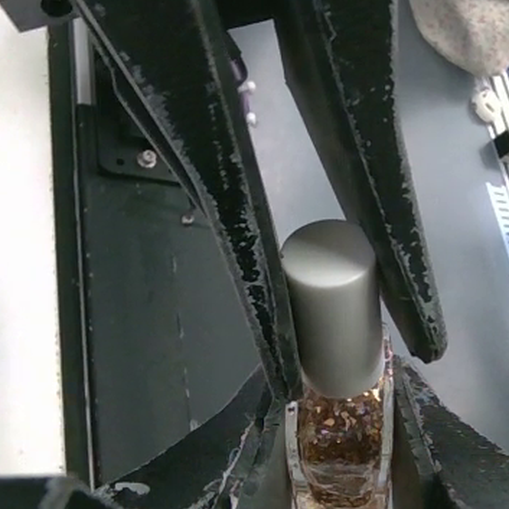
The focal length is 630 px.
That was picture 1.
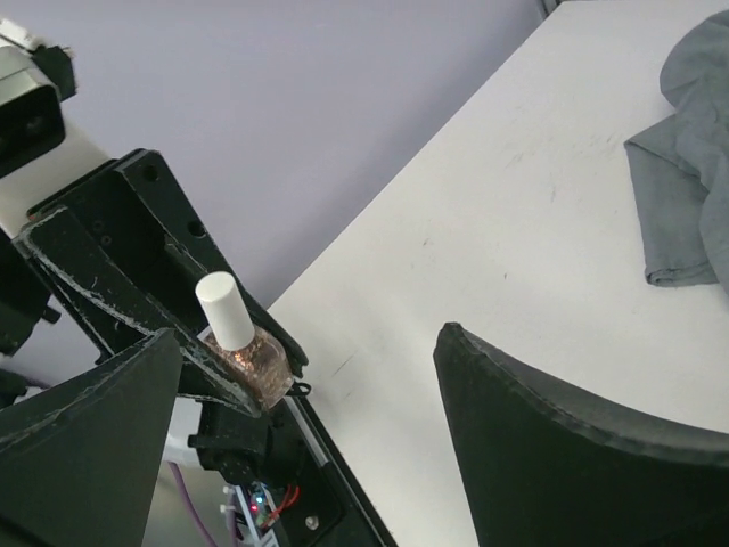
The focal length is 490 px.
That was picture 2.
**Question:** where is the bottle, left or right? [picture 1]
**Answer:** right

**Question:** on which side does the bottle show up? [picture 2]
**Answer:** left

